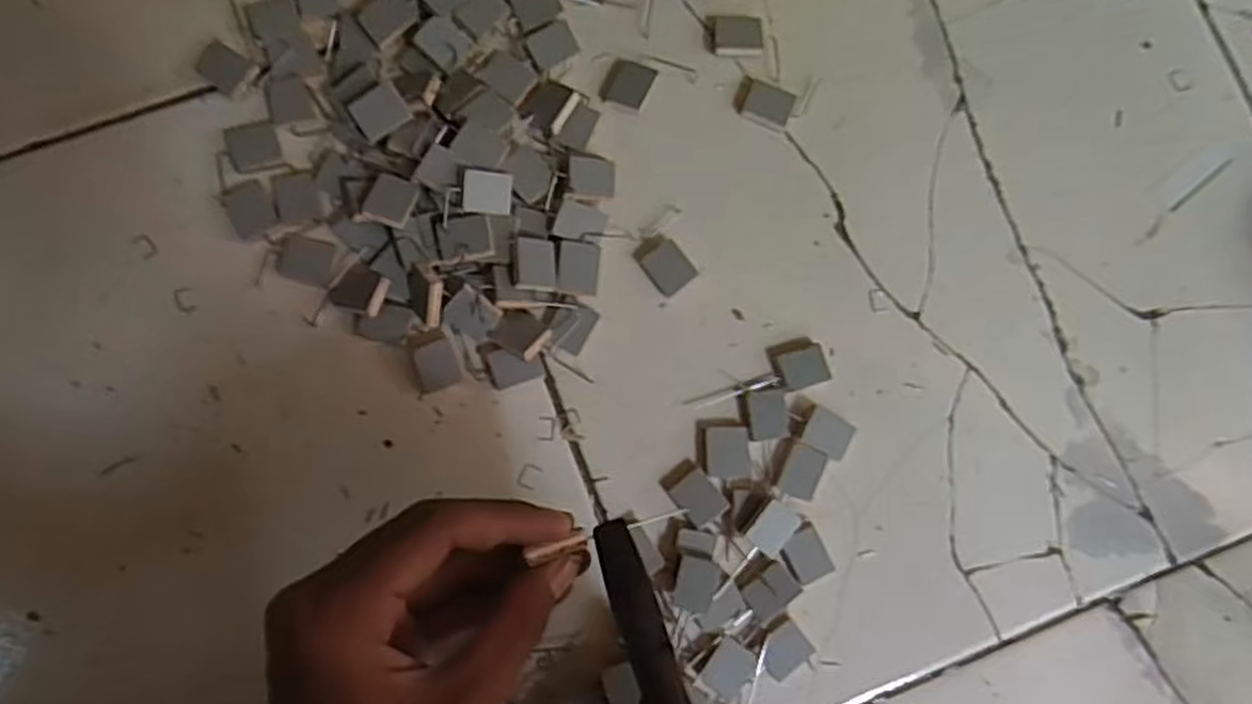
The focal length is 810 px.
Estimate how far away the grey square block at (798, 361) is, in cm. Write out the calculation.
Opposite edges: (772, 372), (825, 355)
Actual size ≈ 2.8 cm
Size in the image = sqrt((825 - 772)^2 + (372 - 355)^2) = 56 px
Depth = focal length * actual size / size in the image = 810 * 2.8 / 56 = 40.5 cm
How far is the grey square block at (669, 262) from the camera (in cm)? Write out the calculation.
Opposite edges: (644, 238), (684, 288)
Actual size ≈ 3.1 cm
Size in the image = sqrt((684 - 644)^2 + (288 - 238)^2) = 64 px
Depth = focal length * actual size / size in the image = 810 * 3.1 / 64 = 39.2 cm
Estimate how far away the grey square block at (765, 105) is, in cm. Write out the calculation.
Opposite edges: (737, 90), (793, 112)
Actual size ≈ 3.1 cm
Size in the image = sqrt((793 - 737)^2 + (112 - 90)^2) = 60 px
Depth = focal length * actual size / size in the image = 810 * 3.1 / 60 = 41.9 cm
